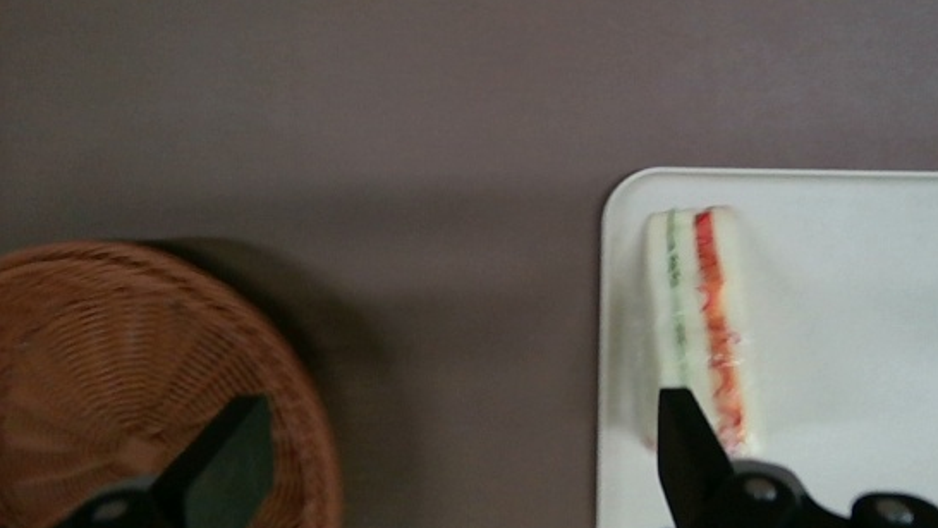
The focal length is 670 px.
[request] Is 0.72 m more than the distance from the fingertips to the tray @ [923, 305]? True or false?
[reply] True
[request] How far is the reddish-brown basket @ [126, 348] from the end of the gripper fingers?
[reply] 0.380 m
